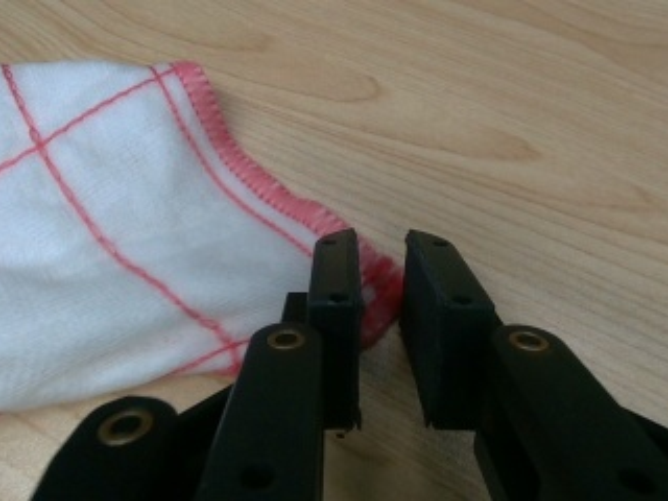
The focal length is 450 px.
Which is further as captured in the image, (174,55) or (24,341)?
(174,55)

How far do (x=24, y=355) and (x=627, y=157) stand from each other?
15.9cm

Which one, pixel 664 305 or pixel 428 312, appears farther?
pixel 664 305

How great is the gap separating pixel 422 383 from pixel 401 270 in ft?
0.089

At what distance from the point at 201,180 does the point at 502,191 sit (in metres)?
0.081

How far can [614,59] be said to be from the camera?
0.483ft

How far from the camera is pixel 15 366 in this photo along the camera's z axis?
0.281ft

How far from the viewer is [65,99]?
5.18 inches

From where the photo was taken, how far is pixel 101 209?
10.3 centimetres

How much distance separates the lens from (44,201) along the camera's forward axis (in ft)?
0.336

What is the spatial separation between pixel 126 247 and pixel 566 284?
10.7 cm

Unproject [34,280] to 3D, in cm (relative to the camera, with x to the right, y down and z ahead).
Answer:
(-6.3, 0.6, 9.5)

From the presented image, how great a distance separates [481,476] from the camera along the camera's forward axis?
9.8cm

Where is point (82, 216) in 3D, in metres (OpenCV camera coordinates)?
(-0.057, -0.008, 0.102)

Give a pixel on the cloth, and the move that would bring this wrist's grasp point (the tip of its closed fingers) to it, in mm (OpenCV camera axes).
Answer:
[51, 241], offset (-71, -11, -13)

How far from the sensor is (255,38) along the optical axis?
15.2 centimetres

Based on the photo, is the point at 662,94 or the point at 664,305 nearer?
the point at 664,305

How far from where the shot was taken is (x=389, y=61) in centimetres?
14.8
